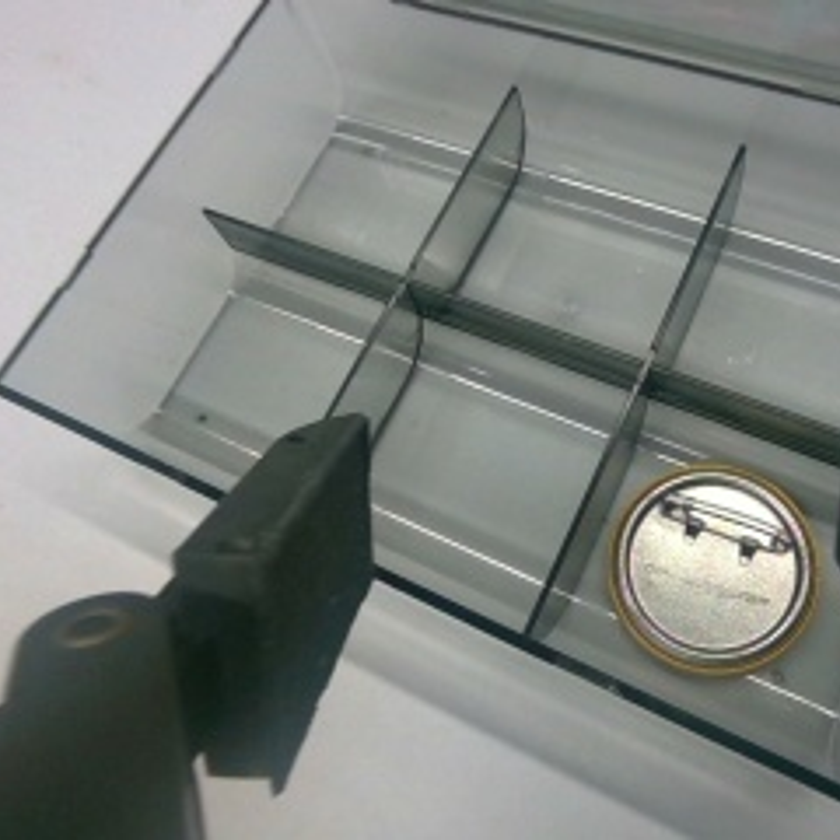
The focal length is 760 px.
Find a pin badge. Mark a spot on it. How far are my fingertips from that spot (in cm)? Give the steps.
Where the fingertips would meet: at (597, 477), depth: about 11.2 cm
Pin badge: at (715, 572), depth: about 15.9 cm
Ahead = object depth - fingertip depth = 15.9 - 11.2 = 4.7 cm
Right of the fingertips: about 2.9 cm
Down from the fingertips: about 2.3 cm
Straight-line distance = sqrt(ahead^2 + right^2 + down^2) = sqrt(4.7^2 + 2.9^2 + 2.3^2) = 6.0 cm
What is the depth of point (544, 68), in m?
0.20
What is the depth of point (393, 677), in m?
0.17
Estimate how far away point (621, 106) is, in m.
0.20
